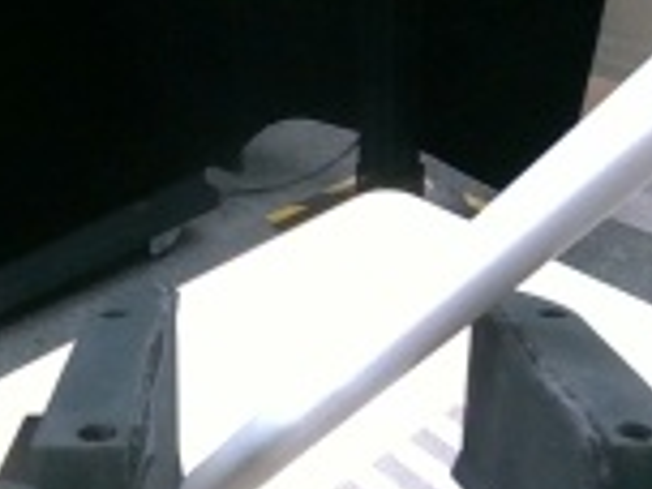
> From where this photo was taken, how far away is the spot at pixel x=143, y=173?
The spot at pixel x=143, y=173 lies at roughly 1.58 meters from the camera.
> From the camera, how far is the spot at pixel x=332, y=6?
The spot at pixel x=332, y=6 appears at a camera distance of 1.70 meters.
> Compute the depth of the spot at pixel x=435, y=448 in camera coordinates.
The depth of the spot at pixel x=435, y=448 is 0.40 meters.
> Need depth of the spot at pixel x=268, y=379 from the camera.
The distance from the camera to the spot at pixel x=268, y=379 comes out to 0.45 meters.
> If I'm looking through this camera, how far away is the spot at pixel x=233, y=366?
The spot at pixel x=233, y=366 sits 0.45 meters from the camera.
